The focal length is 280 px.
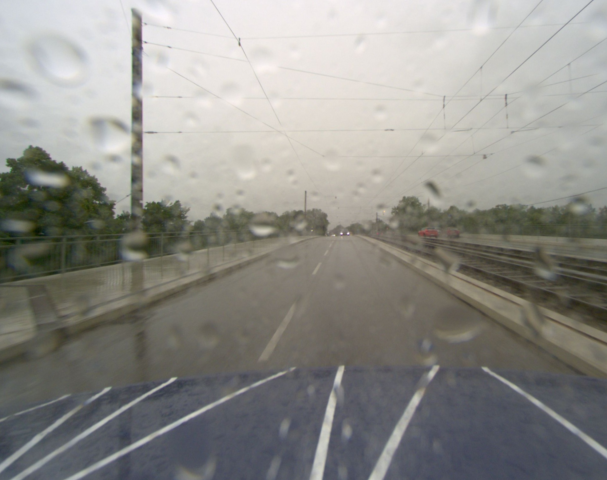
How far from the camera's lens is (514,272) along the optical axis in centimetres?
781

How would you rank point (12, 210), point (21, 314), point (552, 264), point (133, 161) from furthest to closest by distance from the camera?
point (12, 210) > point (133, 161) > point (552, 264) > point (21, 314)

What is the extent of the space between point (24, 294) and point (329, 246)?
54.4ft

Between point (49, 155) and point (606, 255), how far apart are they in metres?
53.7

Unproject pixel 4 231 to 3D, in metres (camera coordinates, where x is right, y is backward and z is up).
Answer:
(-28.48, -31.74, 0.98)

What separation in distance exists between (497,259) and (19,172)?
4516 centimetres

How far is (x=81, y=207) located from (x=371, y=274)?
128ft

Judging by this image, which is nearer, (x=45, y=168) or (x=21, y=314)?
(x=21, y=314)

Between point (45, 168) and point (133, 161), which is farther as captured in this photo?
point (45, 168)

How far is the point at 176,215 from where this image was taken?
1997 inches

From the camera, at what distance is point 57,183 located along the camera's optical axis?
36508 mm

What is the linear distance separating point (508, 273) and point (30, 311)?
11808 mm

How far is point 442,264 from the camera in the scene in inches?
388

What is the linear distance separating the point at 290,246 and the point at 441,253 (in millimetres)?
12033

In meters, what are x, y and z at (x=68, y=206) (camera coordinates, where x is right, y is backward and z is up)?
(-25.79, -35.37, 3.82)

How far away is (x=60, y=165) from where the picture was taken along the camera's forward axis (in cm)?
3592

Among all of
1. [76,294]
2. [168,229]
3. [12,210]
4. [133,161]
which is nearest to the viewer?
[76,294]

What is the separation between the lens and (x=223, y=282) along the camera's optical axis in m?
9.61

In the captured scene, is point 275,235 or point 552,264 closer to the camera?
point 552,264

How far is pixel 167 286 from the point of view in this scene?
830 cm

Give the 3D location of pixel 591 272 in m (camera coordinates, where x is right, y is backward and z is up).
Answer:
(8.98, -7.57, -1.05)

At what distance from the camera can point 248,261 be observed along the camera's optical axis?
528 inches

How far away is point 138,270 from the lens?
11.2m
